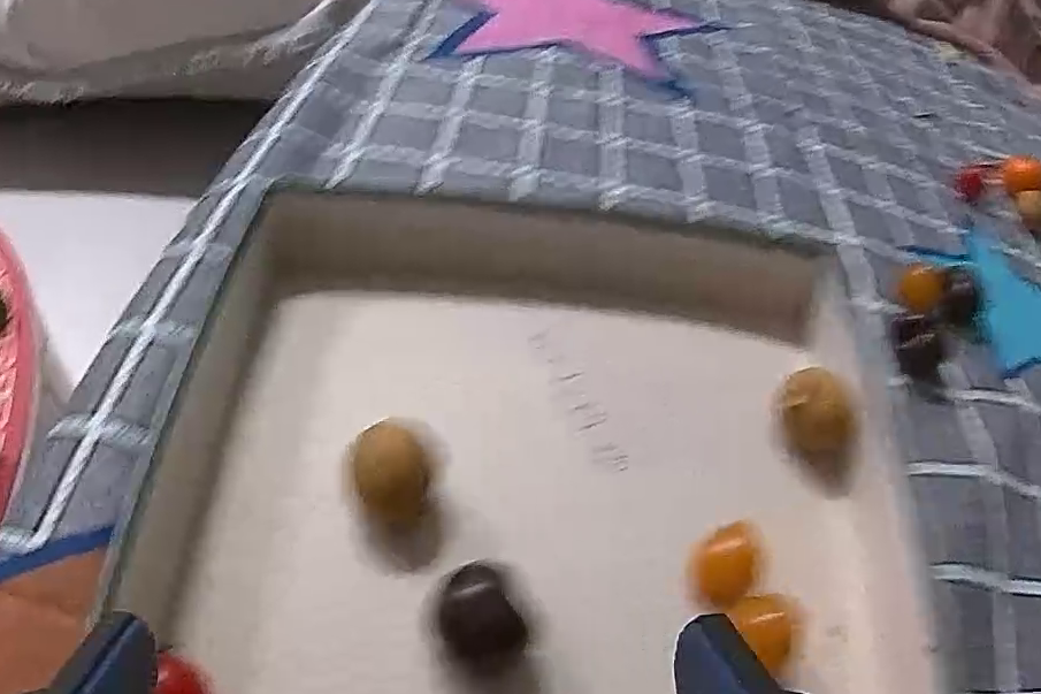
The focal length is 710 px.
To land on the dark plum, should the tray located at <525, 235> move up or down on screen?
down
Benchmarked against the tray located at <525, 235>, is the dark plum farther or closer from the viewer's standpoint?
closer
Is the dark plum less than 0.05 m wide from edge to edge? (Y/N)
Y
